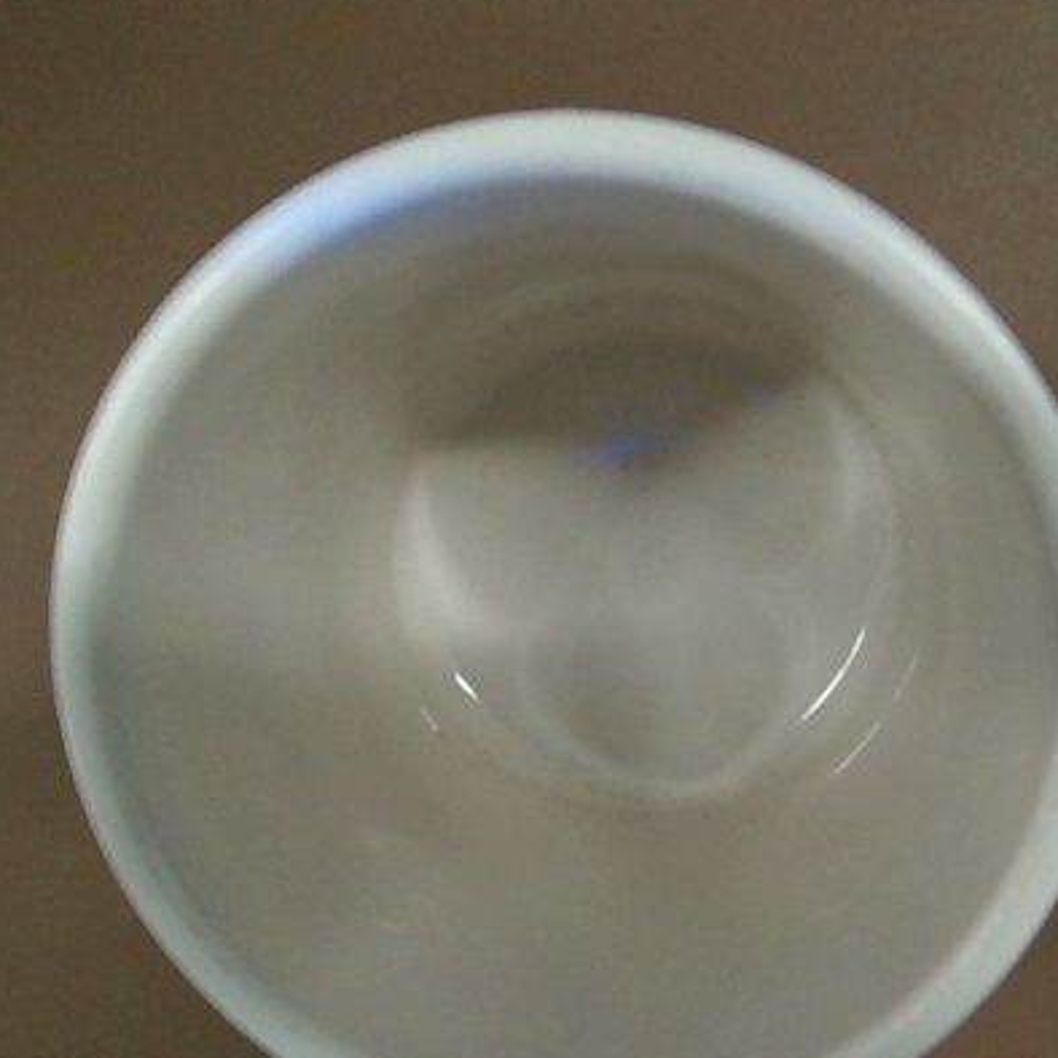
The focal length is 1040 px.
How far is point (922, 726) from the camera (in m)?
0.157
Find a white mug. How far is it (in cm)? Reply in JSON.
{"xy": [584, 613], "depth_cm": 18.4}
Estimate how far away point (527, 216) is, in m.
0.117
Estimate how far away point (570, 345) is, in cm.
16.8
